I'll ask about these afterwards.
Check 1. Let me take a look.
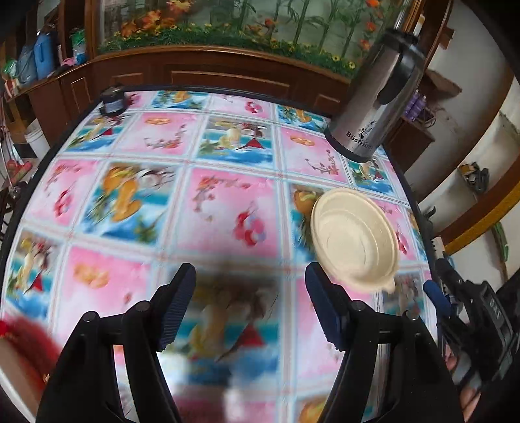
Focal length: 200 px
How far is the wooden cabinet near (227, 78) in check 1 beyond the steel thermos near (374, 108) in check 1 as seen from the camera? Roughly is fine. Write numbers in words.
sixty-three centimetres
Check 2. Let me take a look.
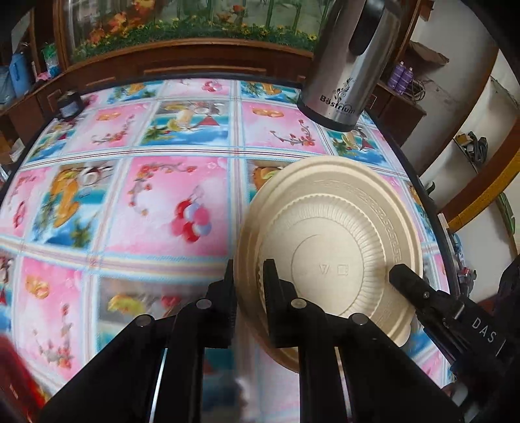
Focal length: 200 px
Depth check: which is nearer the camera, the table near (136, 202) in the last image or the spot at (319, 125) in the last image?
the table near (136, 202) in the last image
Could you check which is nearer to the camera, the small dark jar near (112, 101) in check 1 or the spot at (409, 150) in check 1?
the small dark jar near (112, 101) in check 1
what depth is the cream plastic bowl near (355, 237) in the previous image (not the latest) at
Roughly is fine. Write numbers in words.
twenty-six centimetres
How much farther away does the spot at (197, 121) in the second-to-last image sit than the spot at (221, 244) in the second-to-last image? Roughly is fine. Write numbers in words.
eleven centimetres
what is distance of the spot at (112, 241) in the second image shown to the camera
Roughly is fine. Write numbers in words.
sixteen centimetres
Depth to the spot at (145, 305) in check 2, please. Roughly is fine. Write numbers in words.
fourteen centimetres
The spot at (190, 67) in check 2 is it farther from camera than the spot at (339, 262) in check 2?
yep
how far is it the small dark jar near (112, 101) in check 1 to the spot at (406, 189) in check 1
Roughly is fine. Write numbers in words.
sixty-nine centimetres
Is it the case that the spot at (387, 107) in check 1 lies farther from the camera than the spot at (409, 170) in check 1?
nope
